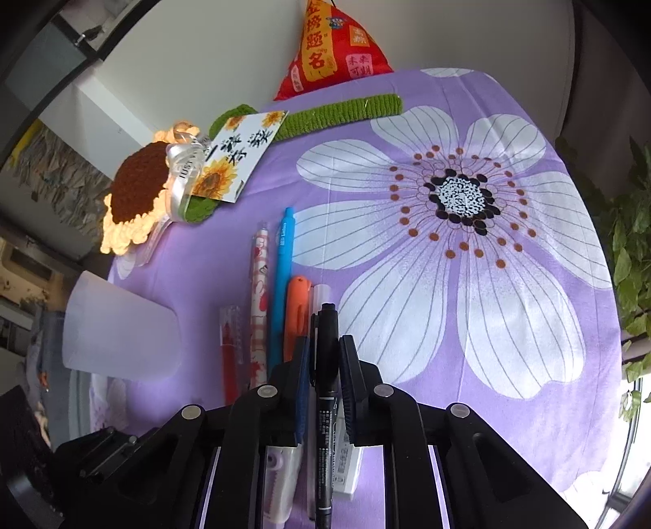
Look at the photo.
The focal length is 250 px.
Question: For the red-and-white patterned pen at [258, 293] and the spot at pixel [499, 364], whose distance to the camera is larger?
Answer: The red-and-white patterned pen at [258, 293].

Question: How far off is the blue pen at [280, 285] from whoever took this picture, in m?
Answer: 0.161 meters.

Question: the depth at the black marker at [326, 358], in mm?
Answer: 114 millimeters.

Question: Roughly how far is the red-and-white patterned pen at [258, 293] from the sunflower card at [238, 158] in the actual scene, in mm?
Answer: 135 millimeters.

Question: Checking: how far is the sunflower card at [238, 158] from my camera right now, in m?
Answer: 0.207 meters.

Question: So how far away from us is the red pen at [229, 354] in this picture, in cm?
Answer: 15.2 centimeters.

